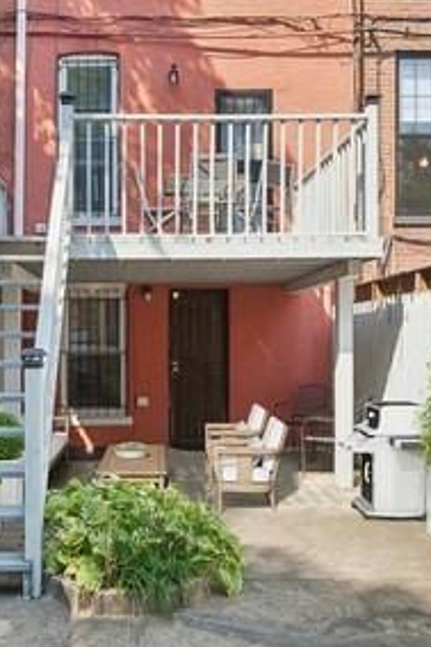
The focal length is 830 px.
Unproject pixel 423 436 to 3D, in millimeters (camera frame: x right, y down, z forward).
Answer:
(1718, 945, 6856)

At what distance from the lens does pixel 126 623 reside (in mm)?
4448

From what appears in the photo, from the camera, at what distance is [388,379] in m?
9.21

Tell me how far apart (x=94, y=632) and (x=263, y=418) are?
191 inches

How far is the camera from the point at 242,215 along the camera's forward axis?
8774mm

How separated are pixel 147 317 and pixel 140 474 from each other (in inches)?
171

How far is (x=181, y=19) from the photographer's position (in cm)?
1144

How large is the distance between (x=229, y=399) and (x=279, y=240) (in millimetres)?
3710

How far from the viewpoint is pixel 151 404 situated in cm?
1114

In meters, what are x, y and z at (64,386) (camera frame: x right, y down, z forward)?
(-2.05, 0.86, 11.15)

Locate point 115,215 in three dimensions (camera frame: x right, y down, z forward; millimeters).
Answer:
(-1256, -1332, 10412)

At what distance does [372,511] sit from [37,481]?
141 inches

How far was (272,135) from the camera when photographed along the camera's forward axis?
11.2 meters

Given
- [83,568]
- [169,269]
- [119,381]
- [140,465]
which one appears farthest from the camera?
[119,381]

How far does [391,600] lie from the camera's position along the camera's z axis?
194 inches

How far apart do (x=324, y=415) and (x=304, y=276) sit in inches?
82.9

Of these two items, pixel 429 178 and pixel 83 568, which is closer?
pixel 83 568

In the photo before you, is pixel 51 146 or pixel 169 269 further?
pixel 51 146

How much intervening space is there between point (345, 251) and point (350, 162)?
2.85 ft

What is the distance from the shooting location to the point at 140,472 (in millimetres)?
7130

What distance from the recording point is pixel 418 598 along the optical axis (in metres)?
4.99

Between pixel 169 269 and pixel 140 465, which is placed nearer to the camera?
pixel 140 465

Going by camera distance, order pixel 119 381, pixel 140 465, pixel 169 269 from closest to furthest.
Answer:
pixel 140 465
pixel 169 269
pixel 119 381
